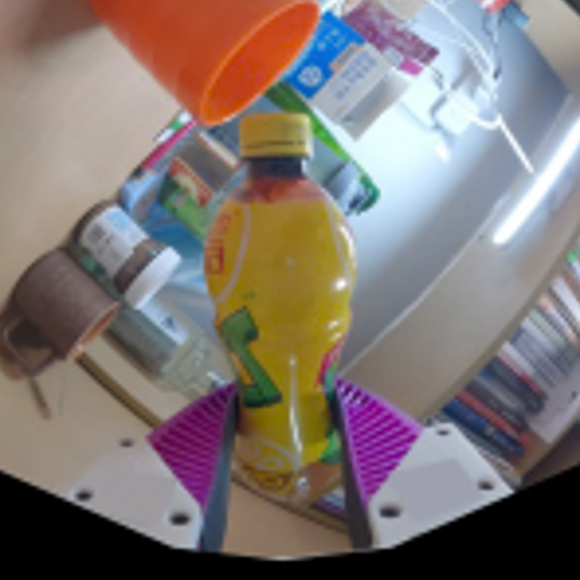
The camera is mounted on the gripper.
Q1. At which pixel can you see an orange cup, and how far away, in cm?
A1. (197, 17), 9 cm

Q2. depth from camera for the point at (389, 241)
Roughly is fine.
A2. 71 cm

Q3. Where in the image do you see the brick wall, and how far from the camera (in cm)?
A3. This image doesn't seem to have a brick wall in it.

